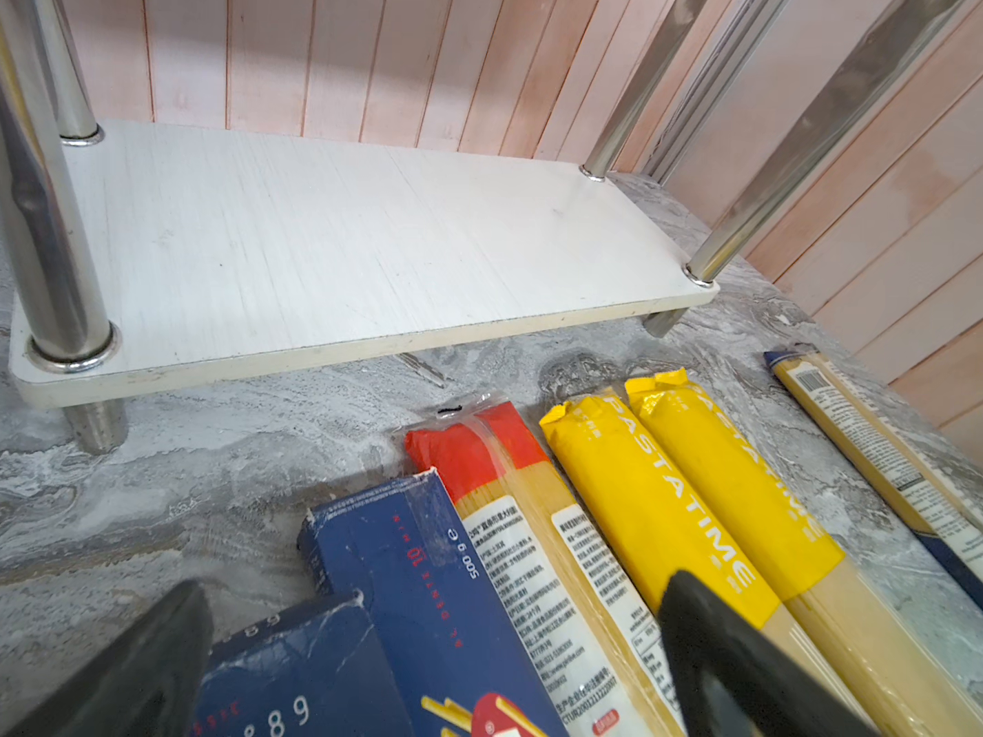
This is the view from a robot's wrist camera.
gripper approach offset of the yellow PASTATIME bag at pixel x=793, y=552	5.7in
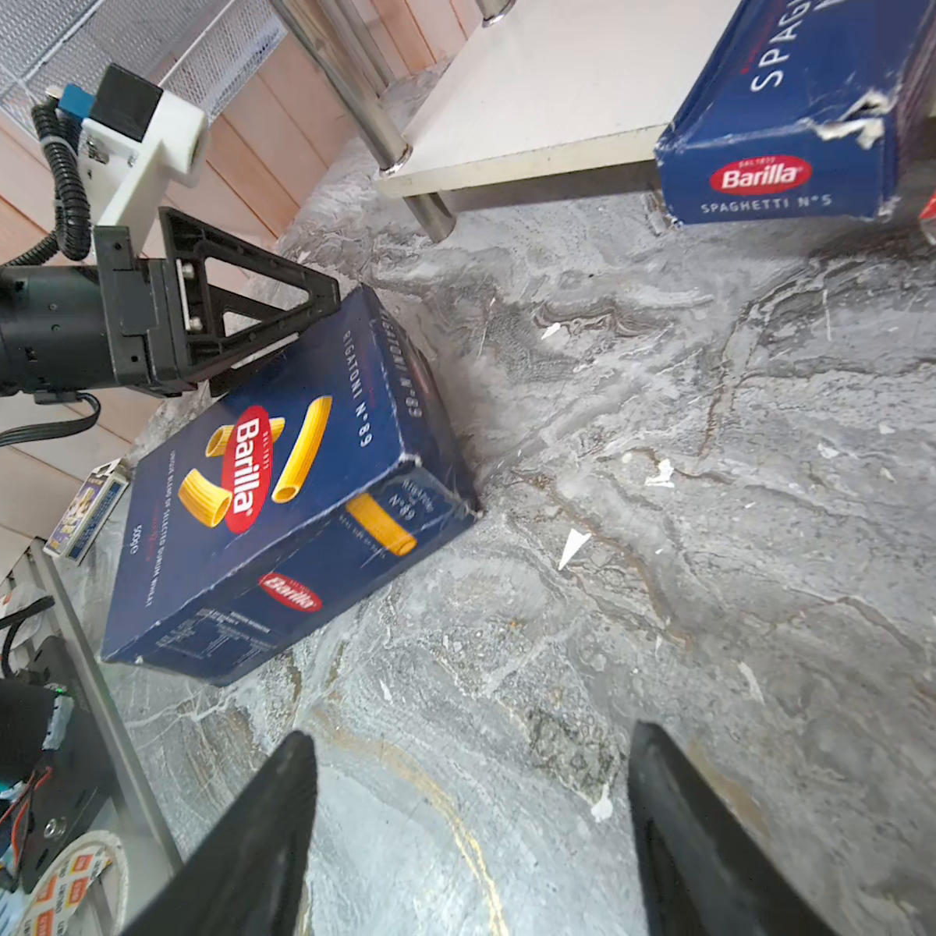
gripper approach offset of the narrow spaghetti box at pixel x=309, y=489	5.7in
